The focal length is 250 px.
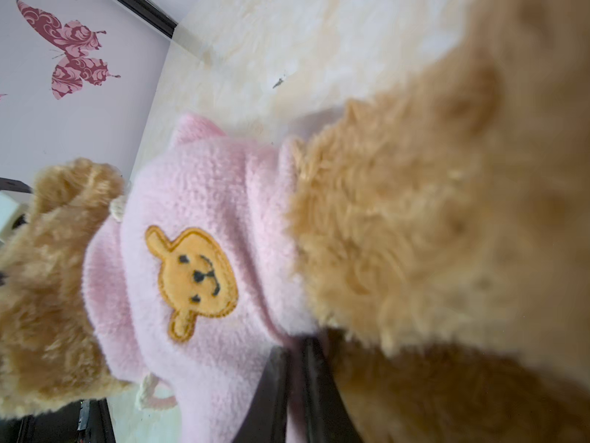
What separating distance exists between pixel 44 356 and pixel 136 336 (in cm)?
7.3

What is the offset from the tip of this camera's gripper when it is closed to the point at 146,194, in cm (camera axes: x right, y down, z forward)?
(-5.9, -5.7, 0.4)

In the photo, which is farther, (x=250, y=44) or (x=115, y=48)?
(x=115, y=48)

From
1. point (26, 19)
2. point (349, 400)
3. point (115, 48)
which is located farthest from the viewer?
point (115, 48)

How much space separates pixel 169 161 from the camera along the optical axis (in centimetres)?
9.9

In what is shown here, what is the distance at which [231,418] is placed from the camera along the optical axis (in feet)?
0.309

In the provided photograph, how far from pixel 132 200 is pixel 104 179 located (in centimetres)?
7.2

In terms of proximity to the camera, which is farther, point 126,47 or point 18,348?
point 126,47

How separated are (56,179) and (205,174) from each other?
0.426 ft

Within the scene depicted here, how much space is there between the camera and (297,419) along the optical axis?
0.082 meters

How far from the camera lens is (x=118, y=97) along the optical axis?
2.025 feet

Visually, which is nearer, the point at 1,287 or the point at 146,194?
the point at 146,194

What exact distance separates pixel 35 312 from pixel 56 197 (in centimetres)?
6.2

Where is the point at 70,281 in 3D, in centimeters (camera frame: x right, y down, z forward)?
(-12.4, 3.1, 13.9)

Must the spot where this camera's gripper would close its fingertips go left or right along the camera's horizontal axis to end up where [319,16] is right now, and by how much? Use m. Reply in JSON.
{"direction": "right", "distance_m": 0.023}

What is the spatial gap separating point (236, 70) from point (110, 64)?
0.521 meters

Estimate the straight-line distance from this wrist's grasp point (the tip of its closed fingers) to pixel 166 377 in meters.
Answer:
0.055

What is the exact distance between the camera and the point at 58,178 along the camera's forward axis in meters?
0.153

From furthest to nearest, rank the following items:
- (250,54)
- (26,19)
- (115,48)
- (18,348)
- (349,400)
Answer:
(115,48), (26,19), (250,54), (18,348), (349,400)

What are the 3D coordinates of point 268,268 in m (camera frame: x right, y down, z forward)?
(-0.009, 0.015, 0.088)

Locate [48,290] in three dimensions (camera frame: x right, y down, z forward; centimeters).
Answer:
(-13.5, 3.5, 13.8)

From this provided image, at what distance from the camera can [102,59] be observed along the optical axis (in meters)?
0.588

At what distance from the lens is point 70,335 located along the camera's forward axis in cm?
13.8

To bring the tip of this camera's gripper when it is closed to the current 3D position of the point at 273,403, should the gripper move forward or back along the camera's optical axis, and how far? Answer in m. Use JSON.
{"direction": "back", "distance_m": 0.031}

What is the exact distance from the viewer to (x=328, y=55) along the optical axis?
18.6 cm

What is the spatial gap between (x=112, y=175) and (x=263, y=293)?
135mm

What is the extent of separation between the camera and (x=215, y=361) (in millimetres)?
95
